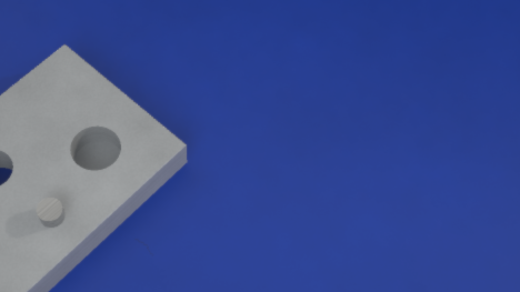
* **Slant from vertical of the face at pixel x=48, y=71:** 90 degrees
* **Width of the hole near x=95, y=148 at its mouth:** 2.0 cm
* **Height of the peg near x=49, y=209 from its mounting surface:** 0.6 cm
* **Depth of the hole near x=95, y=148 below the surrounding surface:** 1.2 cm
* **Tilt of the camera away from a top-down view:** 29 degrees
